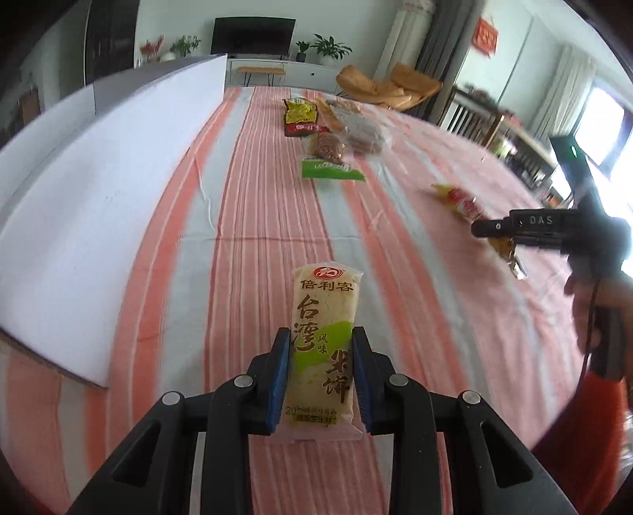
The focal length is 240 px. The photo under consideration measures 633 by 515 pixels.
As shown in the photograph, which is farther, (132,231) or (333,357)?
(132,231)

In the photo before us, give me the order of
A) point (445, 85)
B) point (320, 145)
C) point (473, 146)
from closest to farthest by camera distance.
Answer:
1. point (320, 145)
2. point (473, 146)
3. point (445, 85)

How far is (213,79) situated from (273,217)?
0.274 m

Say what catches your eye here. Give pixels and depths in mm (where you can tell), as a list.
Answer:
- green-ended packet (330,168): 220 mm
- big white board (99,190)
- yellow packet (461,198): 261 mm
- pale rice-cracker packet (325,301): 120 mm
- striped tablecloth (253,222): 181 mm
- yellow-and-red packet (302,117): 308 mm

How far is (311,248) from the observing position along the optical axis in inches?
6.98

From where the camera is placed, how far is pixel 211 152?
23.4 centimetres

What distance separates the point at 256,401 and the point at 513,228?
0.734 ft

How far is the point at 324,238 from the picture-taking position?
0.612 ft

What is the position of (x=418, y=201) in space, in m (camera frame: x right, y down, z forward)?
(0.114, -0.082, 0.257)

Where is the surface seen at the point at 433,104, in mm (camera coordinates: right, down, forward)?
(1202, -1786, 1930)

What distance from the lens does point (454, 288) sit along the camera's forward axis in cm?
18.6

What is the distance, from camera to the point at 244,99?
379mm

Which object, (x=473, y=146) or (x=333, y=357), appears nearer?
(x=333, y=357)

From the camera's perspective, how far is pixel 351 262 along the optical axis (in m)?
0.177

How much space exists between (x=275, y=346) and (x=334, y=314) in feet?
0.110

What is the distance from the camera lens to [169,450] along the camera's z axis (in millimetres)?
42

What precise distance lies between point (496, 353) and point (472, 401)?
13.6 centimetres

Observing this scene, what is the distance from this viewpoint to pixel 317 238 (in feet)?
0.606
